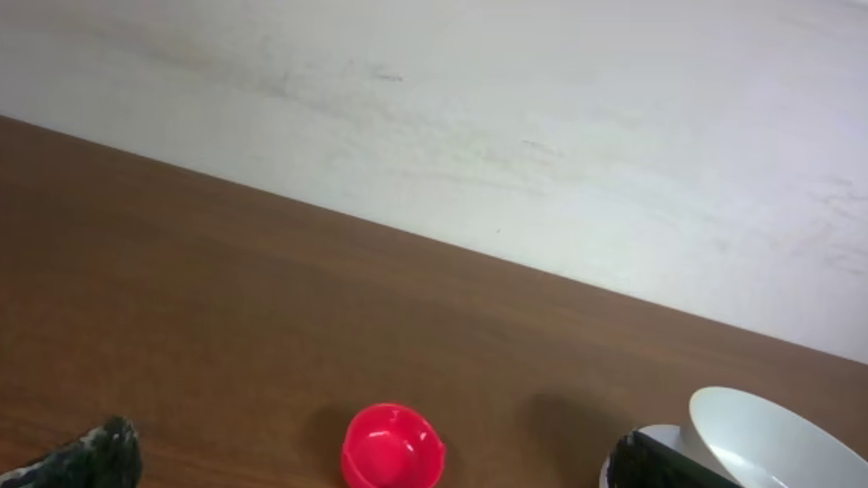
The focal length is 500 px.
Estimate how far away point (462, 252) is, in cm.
62.2
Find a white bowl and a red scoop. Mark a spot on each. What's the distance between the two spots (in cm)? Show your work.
White bowl: at (745, 437), depth ≈ 33.4 cm
Red scoop: at (391, 448), depth ≈ 31.2 cm
Difference in the image plane ≈ 23.9 cm
Depth difference = 33.4 - 31.2 = 2.2 cm
Total distance = √(difference in the image plane² + depth difference²) = √(23.9² + 2.2²) = 24.0 cm
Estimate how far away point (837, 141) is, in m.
0.540
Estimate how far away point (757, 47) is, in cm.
50.7
